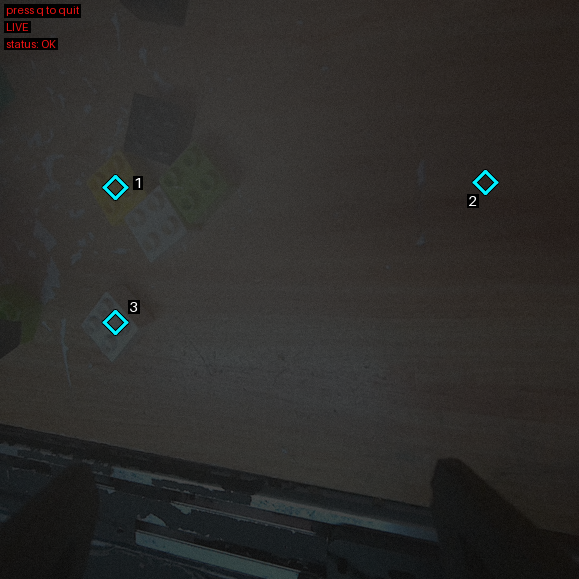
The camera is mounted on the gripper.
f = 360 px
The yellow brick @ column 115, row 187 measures 1.5 inches across.
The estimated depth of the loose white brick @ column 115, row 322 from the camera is 9.5 inches.
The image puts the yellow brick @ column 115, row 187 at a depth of 9.0 inches.
